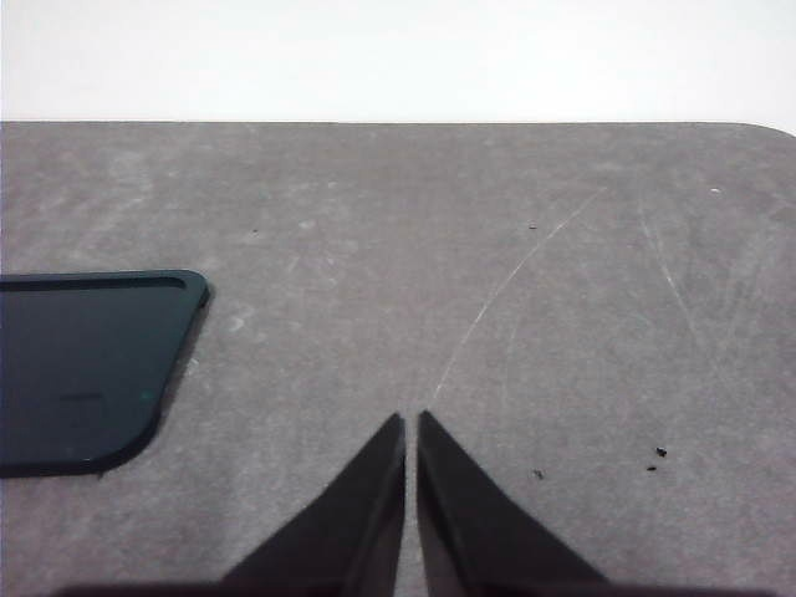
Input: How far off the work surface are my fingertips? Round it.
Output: 5in.
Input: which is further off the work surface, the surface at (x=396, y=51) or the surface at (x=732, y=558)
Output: The surface at (x=396, y=51).
